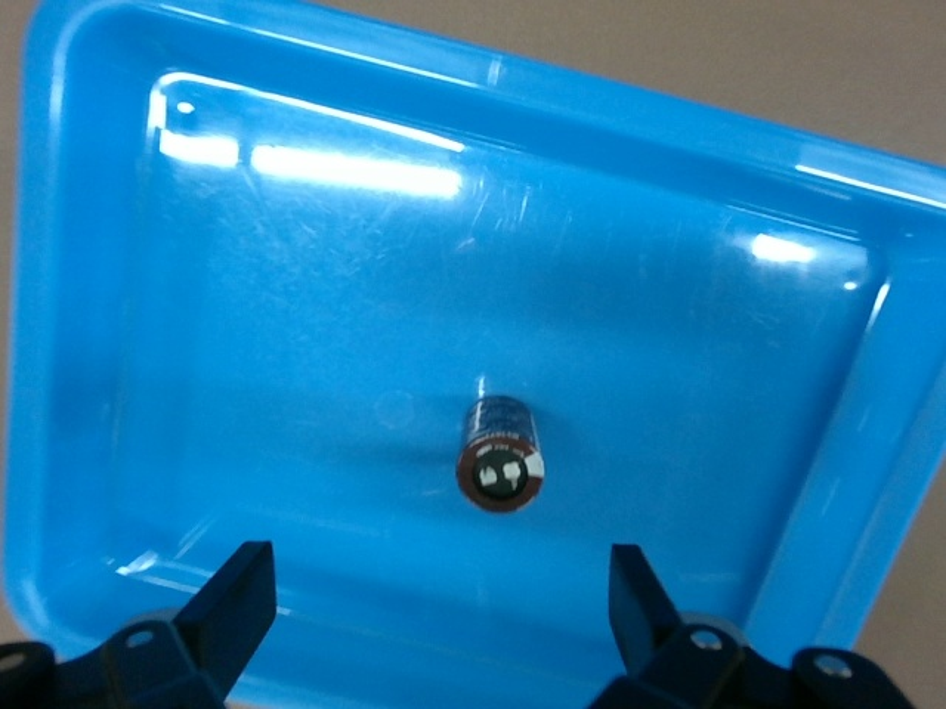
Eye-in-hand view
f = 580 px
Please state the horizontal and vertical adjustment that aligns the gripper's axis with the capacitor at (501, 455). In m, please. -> Right by 0.018 metres, up by 0.028 metres.
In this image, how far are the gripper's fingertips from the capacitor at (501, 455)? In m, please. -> About 0.046 metres.
